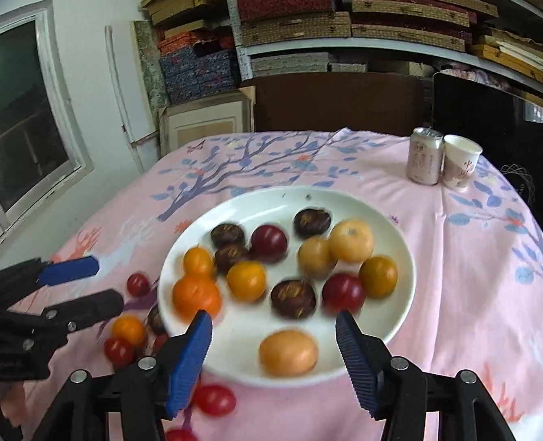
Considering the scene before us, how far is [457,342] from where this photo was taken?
0.158 meters

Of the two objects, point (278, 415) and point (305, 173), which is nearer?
point (278, 415)

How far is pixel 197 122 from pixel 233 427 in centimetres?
145.3

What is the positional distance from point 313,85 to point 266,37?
35.1 centimetres

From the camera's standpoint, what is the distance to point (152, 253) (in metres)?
0.329

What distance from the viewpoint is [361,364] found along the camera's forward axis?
0.252 feet

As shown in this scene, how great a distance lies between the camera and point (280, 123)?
1.233 metres

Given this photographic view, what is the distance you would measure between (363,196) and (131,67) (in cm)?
156.5

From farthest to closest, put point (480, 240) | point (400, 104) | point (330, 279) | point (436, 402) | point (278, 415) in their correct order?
point (400, 104)
point (480, 240)
point (330, 279)
point (278, 415)
point (436, 402)

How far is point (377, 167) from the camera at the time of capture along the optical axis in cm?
44.6

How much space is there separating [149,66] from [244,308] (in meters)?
1.697

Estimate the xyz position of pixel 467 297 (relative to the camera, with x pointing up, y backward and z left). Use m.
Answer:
(-0.072, -0.190, -0.201)

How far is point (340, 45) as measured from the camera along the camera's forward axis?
929mm

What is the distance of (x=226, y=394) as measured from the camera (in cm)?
15.0

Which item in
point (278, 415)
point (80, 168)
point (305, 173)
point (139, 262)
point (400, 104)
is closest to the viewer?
point (278, 415)

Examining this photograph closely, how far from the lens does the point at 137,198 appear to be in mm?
480

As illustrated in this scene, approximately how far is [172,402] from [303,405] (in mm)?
139

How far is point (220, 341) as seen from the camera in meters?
0.201

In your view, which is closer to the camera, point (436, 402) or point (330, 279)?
point (436, 402)

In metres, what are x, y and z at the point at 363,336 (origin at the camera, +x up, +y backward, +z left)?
(-0.046, -0.088, -0.037)

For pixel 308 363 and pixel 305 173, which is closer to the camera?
pixel 308 363

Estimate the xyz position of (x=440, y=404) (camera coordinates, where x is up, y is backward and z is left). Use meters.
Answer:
(-0.058, -0.051, -0.056)

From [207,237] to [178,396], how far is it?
0.831 feet
